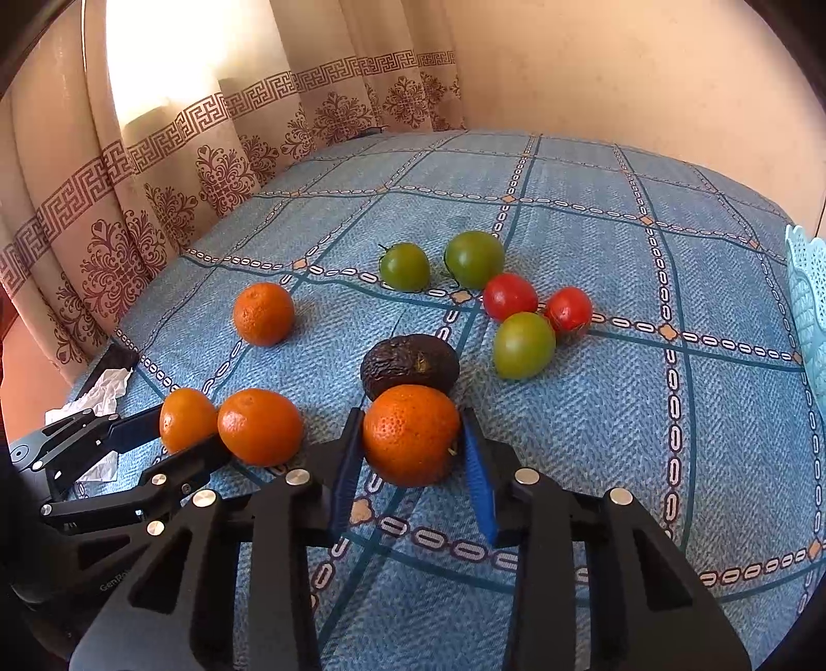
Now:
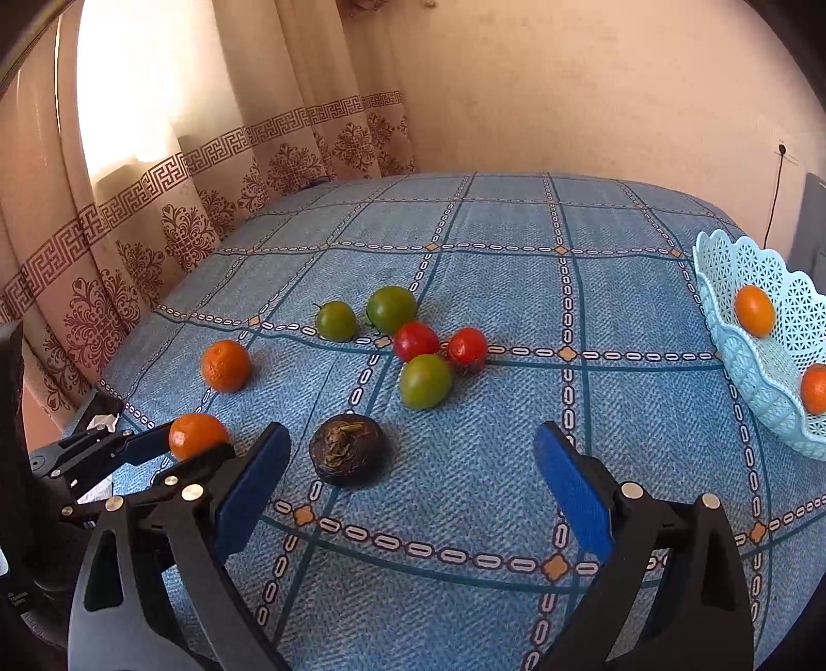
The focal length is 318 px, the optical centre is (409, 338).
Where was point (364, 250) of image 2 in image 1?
[431, 196]
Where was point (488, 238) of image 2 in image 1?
[569, 197]
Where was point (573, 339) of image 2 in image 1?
[672, 317]
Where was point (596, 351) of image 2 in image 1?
[695, 334]
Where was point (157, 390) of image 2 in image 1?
[177, 341]
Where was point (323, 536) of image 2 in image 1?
[384, 541]
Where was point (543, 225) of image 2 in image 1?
[624, 193]
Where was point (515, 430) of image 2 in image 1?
[622, 415]
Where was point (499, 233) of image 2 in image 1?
[580, 194]
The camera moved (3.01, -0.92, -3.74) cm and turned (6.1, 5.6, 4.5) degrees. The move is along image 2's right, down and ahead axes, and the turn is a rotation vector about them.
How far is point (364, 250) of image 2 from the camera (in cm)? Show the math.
In image 1: (431, 196)
Lens distortion: too large to triangulate
Depth by eye ≈ 31.9 cm
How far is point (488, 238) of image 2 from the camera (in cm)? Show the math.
In image 1: (569, 197)
Lens distortion: too large to triangulate
Depth by eye ≈ 29.5 cm
